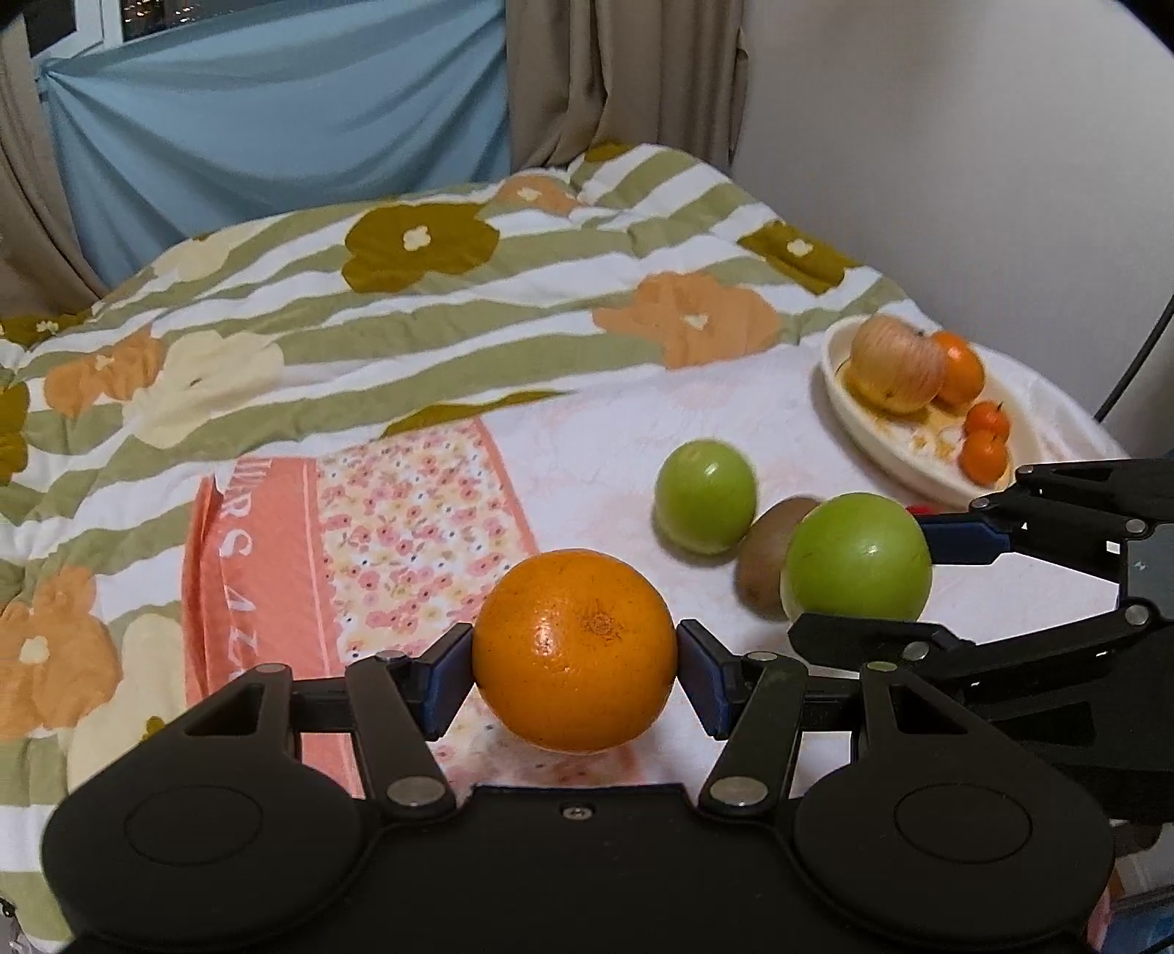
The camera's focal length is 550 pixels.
1. Seen from the camera, is the motion left or right when the hand shifts sideways from where the large apple at (858,555) is to where the orange at (572,637) is?
Left.
2. Splitting the image with a vertical line between the orange at (572,637) and the large apple at (858,555), is the large apple at (858,555) in the left or right part?
Right.
3. Suppose the plate at (935,435) and a cup placed at the exact middle of the image trade positions. Which way does the plate at (935,435) travel, right or left?
Left.
